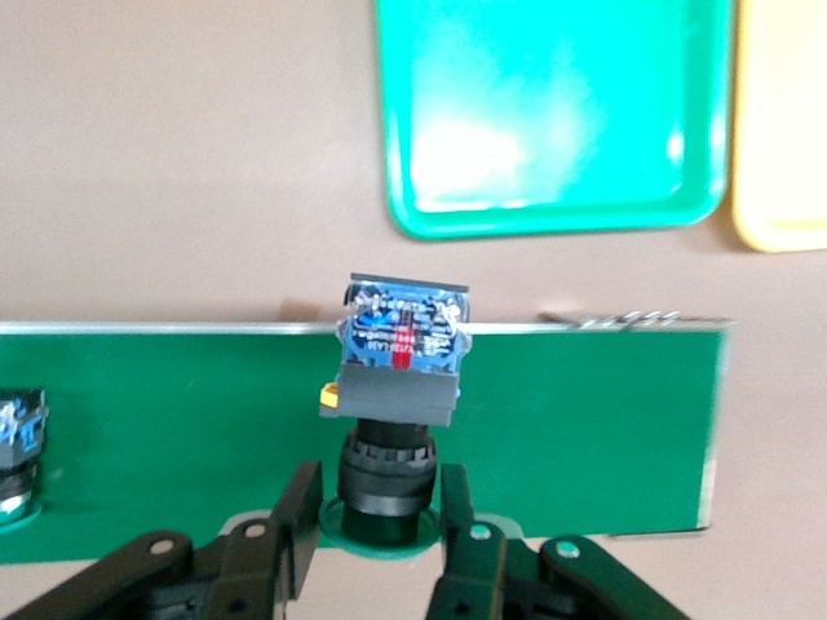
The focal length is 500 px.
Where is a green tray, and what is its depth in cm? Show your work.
Pixel: (540, 115)
Endpoints: (384, 119), (726, 119)
Size in the image = 726 - 384 = 342 px
Real size ≈ 25.5 cm
Distance from the camera = focal length * real size / size in the image = 500 * 25.5 / 342 = 37.3 cm
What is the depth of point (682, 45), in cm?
37.6
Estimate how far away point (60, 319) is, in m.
0.361
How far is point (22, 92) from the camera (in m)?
0.337
